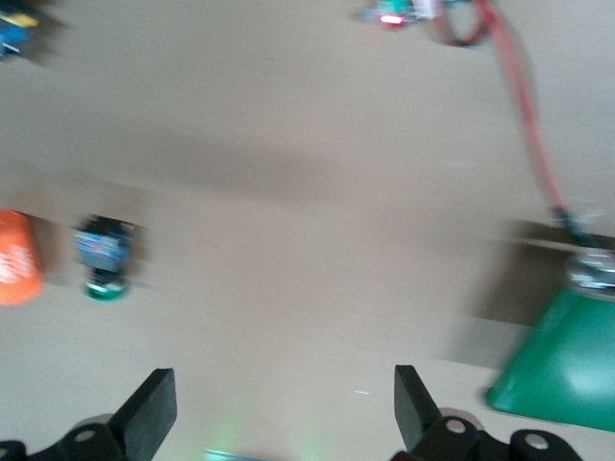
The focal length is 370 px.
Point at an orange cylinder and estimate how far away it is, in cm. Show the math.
Pixel: (20, 269)
Edge pixels: (21, 214), (21, 303)
Span in the image = 303 - 214 = 89 px
True span: about 8.9 cm
Distance = focal length * true span / span in the image = 370 * 8.9 / 89 = 37.0 cm
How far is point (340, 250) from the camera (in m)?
0.348
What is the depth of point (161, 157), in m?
0.310
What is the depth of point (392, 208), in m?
0.321
